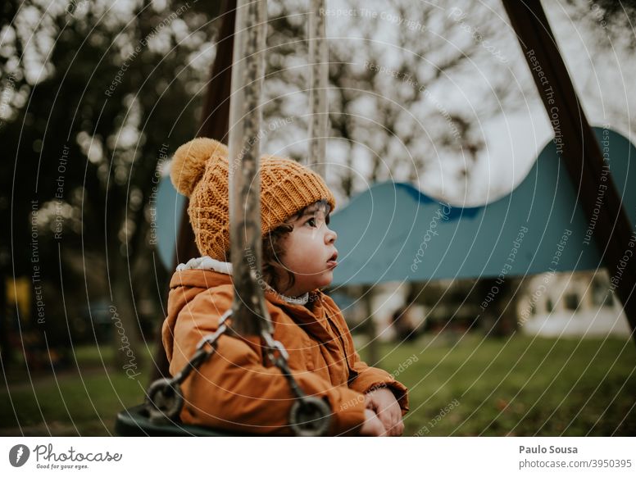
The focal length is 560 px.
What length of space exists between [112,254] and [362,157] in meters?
2.93

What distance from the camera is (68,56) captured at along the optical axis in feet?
11.0

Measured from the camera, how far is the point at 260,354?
865 millimetres

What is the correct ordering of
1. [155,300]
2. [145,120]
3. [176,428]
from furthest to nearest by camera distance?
[155,300]
[145,120]
[176,428]

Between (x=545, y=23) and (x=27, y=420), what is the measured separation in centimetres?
286

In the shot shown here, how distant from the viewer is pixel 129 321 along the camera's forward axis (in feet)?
13.2

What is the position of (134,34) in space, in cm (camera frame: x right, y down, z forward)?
(-111, -124, 337)

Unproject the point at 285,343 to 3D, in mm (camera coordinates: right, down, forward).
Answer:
(-54, 174, 921)

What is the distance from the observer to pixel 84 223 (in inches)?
175

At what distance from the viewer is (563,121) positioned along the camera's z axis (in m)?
1.34

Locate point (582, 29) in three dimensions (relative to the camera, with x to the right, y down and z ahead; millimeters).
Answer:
(801, -632, 1679)

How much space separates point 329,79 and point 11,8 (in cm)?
147

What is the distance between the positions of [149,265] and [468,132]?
3.99m

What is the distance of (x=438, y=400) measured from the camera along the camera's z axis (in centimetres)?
319

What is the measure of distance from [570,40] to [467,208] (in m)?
0.67

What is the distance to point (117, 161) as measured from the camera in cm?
389

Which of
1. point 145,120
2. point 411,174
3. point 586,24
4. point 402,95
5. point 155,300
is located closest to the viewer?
point 586,24

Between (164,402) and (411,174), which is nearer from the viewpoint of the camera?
(164,402)

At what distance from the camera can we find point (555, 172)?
4.63ft

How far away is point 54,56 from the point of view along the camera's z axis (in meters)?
3.29

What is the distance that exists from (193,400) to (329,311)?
30 centimetres

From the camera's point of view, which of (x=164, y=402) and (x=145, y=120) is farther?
(x=145, y=120)

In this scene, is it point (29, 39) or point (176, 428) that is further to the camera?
point (29, 39)
